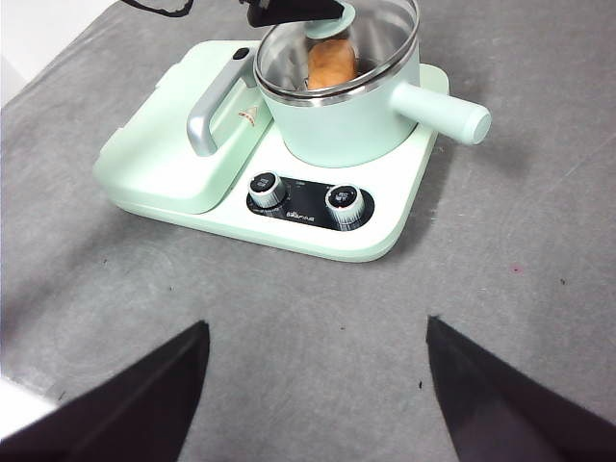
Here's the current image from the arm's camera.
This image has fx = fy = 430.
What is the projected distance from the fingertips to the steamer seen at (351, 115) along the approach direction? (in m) ~0.287 m.
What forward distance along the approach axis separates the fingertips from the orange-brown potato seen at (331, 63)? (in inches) ~12.8 in.
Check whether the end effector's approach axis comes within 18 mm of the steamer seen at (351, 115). No.
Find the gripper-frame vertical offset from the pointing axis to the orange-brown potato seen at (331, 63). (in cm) Up by 7.0 cm.
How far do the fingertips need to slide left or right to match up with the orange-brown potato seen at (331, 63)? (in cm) Right by 1.4 cm.
